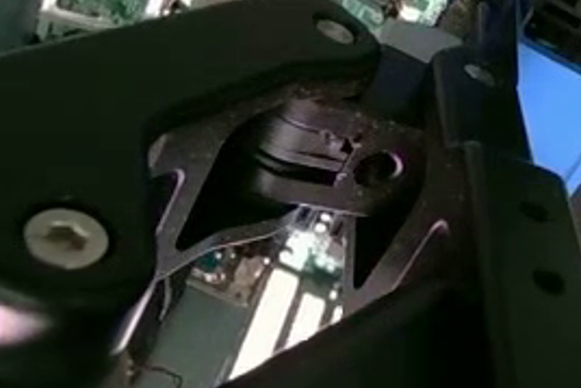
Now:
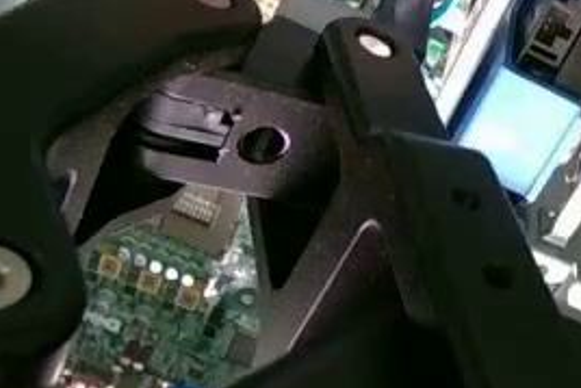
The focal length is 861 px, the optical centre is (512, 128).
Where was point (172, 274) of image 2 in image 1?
hidden
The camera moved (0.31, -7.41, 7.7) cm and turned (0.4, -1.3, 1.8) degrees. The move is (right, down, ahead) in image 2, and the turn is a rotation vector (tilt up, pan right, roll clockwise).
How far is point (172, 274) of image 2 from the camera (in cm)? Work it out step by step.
In image 1: hidden, so can't triangulate
Depth ≈ 38.6 cm
